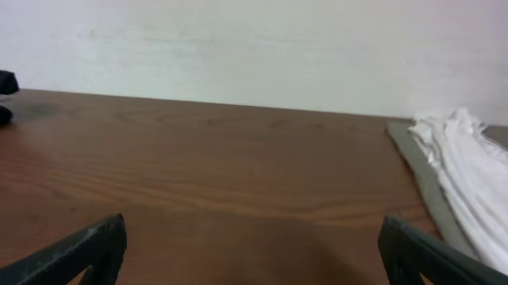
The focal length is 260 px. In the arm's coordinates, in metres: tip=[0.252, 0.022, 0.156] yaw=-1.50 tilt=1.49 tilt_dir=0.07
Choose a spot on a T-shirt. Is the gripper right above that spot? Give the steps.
T-shirt: pixel (468, 174)
Going straight down, the gripper lands: below the image
Offset right in the image ≈ 0.322 m
Offset up in the image ≈ 0.244 m
Image right, in the arm's axes = (cos(yaw), sin(yaw)) = (cos(-1.50), sin(-1.50)) = (0.071, -0.997)
Image up, in the arm's axes = (-sin(yaw), cos(yaw)) = (0.997, 0.071)
Move = offset right · image right + offset up · image up = 0.322 · (0.071, -0.997) + 0.244 · (0.997, 0.071) = (0.266, -0.304) m
Target = tip + move = (0.252, 0.022) + (0.266, -0.304) = (0.518, -0.282) m
Length of the move = √(0.266² + (-0.304)²) = 0.404 m
Lined up (within 0.02 m)? 0.404 ≥ 0.02, so no
